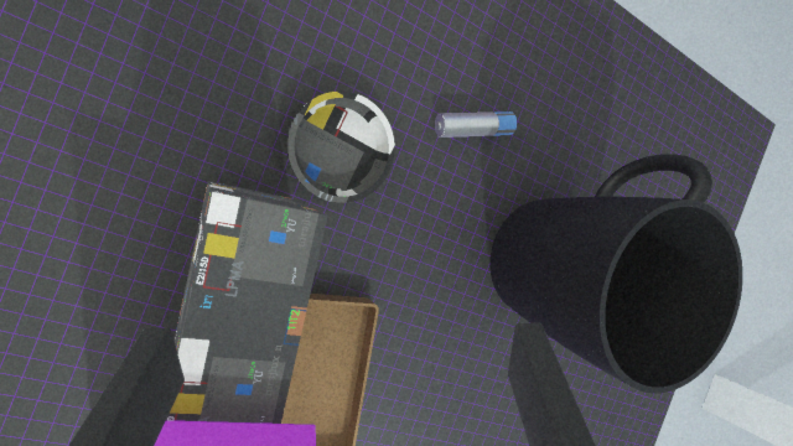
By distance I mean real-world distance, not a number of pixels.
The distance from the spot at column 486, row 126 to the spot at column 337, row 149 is 0.091 m.
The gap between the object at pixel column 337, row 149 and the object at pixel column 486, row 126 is 0.032 m.
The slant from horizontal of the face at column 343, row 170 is 0°.
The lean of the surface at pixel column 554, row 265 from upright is 4°.
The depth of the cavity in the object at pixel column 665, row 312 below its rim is 0.103 m.
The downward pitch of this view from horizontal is 67°.
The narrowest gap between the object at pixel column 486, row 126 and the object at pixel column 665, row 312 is 0.047 m.
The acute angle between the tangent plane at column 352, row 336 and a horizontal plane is 0°.
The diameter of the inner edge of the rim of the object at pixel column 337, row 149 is 0.052 m.
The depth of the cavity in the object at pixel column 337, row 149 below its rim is 0.011 m.
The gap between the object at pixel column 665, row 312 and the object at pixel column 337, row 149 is 0.089 m.
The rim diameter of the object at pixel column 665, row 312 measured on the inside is 0.092 m.
